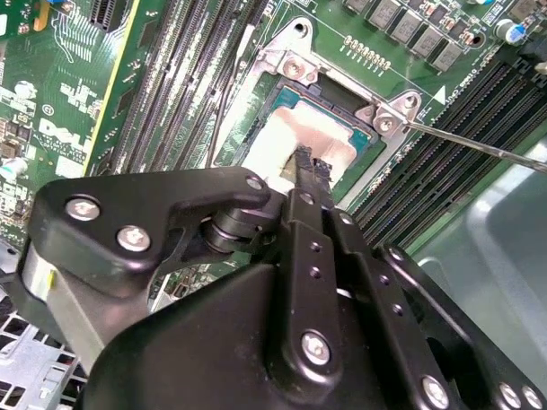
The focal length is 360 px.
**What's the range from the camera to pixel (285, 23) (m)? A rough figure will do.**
0.14

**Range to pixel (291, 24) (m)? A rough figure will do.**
0.14

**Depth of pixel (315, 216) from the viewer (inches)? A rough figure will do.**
4

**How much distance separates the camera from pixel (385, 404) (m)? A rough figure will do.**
0.07

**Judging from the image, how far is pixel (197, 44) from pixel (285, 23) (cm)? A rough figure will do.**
4

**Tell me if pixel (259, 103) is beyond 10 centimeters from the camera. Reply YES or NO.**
YES

